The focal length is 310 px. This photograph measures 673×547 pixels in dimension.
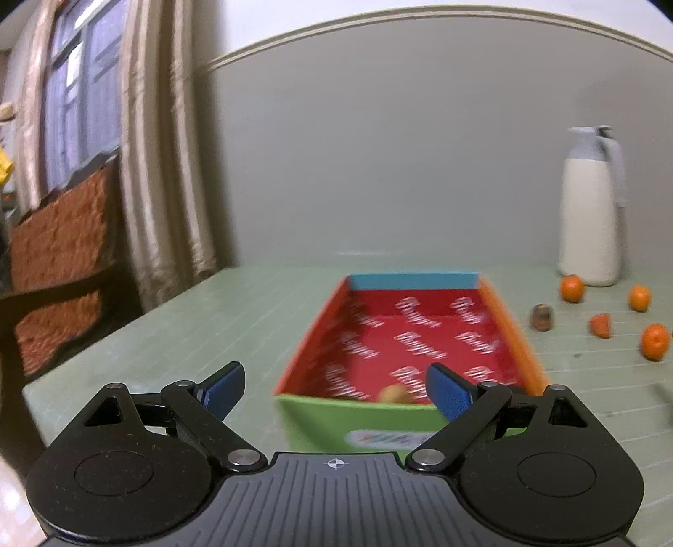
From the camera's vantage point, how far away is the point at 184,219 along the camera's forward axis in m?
0.69

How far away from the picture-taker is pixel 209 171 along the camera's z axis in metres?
0.71

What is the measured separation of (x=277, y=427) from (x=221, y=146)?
2.249ft

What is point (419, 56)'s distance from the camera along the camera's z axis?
0.48 m

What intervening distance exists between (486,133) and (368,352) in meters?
0.47

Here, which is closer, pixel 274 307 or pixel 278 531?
pixel 278 531

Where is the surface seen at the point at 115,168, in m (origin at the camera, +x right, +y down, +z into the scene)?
(-0.604, -0.334, 0.654)

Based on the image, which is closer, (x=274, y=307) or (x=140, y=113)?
(x=274, y=307)

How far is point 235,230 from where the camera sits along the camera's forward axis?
29.12 inches

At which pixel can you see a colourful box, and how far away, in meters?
(403, 337), 0.338 meters

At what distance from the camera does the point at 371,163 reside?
1.927 ft

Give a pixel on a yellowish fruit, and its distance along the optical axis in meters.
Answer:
(395,394), 0.224 meters

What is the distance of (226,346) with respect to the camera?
35.3cm

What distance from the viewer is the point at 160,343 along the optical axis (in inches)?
14.28

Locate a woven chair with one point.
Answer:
[62, 251]

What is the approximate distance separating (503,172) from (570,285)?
0.27 meters

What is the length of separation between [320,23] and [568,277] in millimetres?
691

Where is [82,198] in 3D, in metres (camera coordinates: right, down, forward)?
(-0.798, -0.290, 0.718)

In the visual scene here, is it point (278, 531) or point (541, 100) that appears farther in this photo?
point (541, 100)

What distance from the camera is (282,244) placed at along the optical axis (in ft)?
2.33
